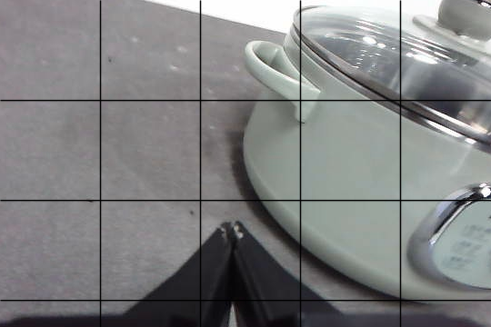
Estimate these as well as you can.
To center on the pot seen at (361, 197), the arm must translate right.
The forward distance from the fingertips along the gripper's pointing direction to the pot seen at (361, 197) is 11.2 cm.
